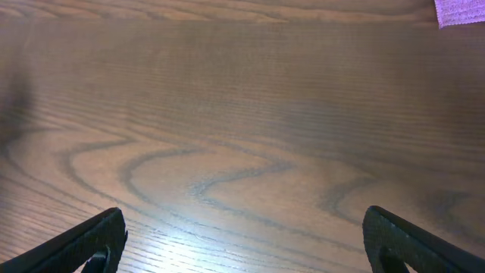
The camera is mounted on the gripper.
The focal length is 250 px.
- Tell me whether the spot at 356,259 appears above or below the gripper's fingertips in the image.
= below
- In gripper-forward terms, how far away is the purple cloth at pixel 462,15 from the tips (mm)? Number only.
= 214
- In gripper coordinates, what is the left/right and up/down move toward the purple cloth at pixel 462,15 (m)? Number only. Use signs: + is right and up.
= [+0.231, +0.079]
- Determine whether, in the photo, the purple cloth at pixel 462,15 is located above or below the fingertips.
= above
